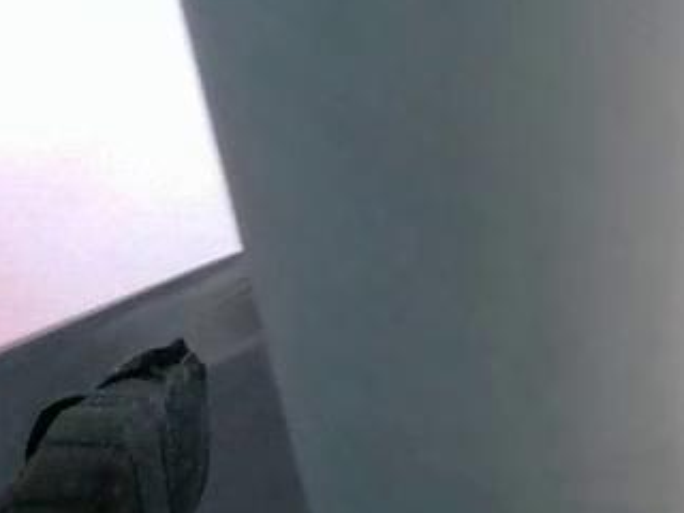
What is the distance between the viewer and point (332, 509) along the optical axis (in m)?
0.06

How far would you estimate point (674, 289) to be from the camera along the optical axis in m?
0.05

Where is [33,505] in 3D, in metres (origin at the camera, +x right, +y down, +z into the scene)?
(-0.024, 0.020, 0.067)

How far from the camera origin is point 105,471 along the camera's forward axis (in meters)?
0.07

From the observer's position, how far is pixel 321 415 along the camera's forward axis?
6.0cm

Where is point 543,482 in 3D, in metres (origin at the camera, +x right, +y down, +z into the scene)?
(0.013, 0.014, 0.055)

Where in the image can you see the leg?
(526, 276)

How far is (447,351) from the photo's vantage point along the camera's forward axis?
52 mm

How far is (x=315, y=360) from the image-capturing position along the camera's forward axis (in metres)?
0.06

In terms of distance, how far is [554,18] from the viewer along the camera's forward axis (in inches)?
1.65

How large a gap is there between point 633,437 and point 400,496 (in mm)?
16

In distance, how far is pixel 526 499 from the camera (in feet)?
0.18
